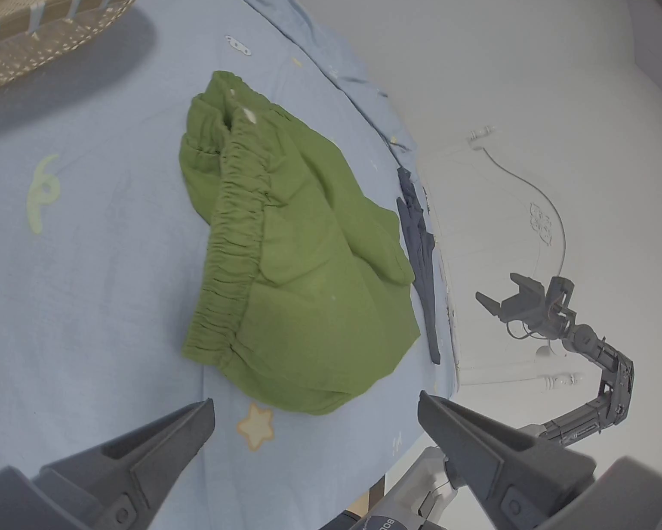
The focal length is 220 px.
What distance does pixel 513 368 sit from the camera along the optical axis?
730 millimetres

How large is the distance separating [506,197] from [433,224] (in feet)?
1.367

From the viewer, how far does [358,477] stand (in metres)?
0.209

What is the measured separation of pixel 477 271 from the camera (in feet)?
3.180

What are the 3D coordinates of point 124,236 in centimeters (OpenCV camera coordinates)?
(-12.9, -2.2, 10.7)

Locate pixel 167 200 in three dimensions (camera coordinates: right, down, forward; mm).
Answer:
(-118, -50, 137)

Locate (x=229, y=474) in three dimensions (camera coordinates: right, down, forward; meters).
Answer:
(-0.071, 0.147, 0.106)

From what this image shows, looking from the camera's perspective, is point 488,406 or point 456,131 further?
point 456,131

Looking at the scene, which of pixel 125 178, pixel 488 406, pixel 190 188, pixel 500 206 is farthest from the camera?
pixel 500 206

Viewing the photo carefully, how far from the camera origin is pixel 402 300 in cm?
44.3

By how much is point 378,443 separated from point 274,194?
34.8 centimetres

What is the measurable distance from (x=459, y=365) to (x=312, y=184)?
3.470 ft

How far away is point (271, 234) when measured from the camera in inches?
5.08

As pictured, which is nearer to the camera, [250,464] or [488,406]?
[250,464]

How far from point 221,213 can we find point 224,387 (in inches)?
4.62

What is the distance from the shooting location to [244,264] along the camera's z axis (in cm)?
12.1

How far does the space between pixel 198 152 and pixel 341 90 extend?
2.007ft

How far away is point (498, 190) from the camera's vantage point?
1.009 meters

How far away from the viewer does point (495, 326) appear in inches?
33.08

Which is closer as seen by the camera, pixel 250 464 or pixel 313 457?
pixel 250 464

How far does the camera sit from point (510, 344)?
2.543 ft

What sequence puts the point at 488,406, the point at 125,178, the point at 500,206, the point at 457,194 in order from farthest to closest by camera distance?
the point at 457,194 > the point at 500,206 > the point at 488,406 > the point at 125,178

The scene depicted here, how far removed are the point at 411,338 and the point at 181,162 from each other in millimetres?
465
